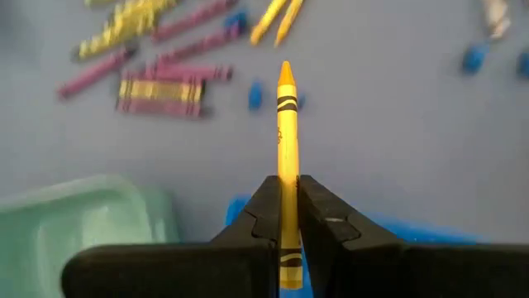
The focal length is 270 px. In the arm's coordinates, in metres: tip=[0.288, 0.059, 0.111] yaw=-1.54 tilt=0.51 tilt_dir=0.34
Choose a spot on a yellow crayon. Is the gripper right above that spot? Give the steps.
Yellow crayon: at (291, 269)
Going straight down, the gripper lands at: (301, 188)
Offset right in the image ≈ 0.000 m
Offset up in the image ≈ -0.025 m
Image right, in the arm's axes = (cos(yaw), sin(yaw)) = (cos(-1.54), sin(-1.54)) = (0.031, -1.000)
Image up, in the arm's axes = (-sin(yaw), cos(yaw)) = (1.000, 0.031)
Move = offset right * image right + offset up * image up = 0.000 * (0.031, -1.000) + (-0.025) * (1.000, 0.031) = (-0.025, -0.001) m
Goal = tip + move = (0.288, 0.059) + (-0.025, -0.001) = (0.263, 0.058) m
Length of the move = sqrt((-0.025)^2 + (-0.001)^2) = 0.025 m
Lined up (within 0.02 m)? 0.025 >= 0.02, so no
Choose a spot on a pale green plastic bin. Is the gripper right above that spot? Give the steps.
Pale green plastic bin: at (83, 213)
Going straight down, the gripper lands at: (301, 188)
Offset right in the image ≈ -0.196 m
Offset up in the image ≈ -0.025 m
Image right, in the arm's axes = (cos(yaw), sin(yaw)) = (cos(-1.54), sin(-1.54)) = (0.031, -1.000)
Image up, in the arm's axes = (-sin(yaw), cos(yaw)) = (1.000, 0.031)
Move = offset right * image right + offset up * image up = -0.196 * (0.031, -1.000) + (-0.025) * (1.000, 0.031) = (-0.031, 0.195) m
Goal = tip + move = (0.288, 0.059) + (-0.031, 0.195) = (0.257, 0.254) m
Length of the move = sqrt((-0.031)^2 + 0.195^2) = 0.197 m
Lined up (within 0.02 m)? 0.197 >= 0.02, so no
